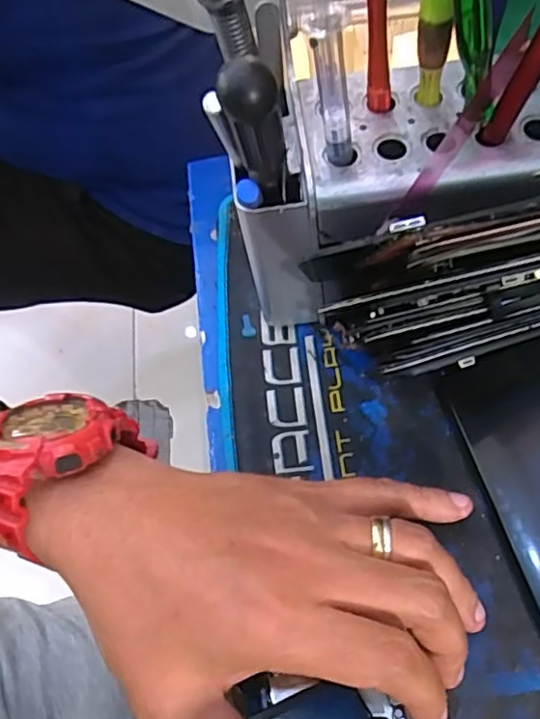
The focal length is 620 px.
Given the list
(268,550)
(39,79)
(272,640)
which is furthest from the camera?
(39,79)

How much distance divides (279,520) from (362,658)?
0.199 feet

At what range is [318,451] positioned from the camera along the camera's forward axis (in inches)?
11.77

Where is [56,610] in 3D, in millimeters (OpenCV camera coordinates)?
(-173, 208, 502)

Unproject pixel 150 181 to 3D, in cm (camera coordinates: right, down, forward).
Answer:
(-13.6, -20.0, 81.1)

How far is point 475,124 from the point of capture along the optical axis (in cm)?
26.6

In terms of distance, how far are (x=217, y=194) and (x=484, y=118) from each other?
17.7cm

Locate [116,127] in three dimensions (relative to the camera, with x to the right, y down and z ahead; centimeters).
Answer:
(-16.1, -24.2, 76.2)

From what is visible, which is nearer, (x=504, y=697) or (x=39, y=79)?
(x=504, y=697)

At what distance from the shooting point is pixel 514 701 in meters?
0.22

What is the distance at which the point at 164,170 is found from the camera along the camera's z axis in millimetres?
801

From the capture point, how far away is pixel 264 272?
1.002 feet

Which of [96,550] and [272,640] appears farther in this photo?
[96,550]

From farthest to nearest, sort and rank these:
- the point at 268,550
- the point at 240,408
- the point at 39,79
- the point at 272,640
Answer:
the point at 39,79, the point at 240,408, the point at 268,550, the point at 272,640

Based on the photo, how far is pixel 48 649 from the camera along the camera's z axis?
1.522 ft

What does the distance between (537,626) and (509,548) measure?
3.6cm

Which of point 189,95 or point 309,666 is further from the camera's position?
point 189,95

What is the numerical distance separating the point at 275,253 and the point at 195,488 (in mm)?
112

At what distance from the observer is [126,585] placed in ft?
0.72

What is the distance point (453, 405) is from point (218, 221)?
0.18m

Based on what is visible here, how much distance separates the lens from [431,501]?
0.25 m

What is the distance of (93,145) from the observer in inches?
30.43

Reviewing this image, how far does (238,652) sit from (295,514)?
5.5 cm
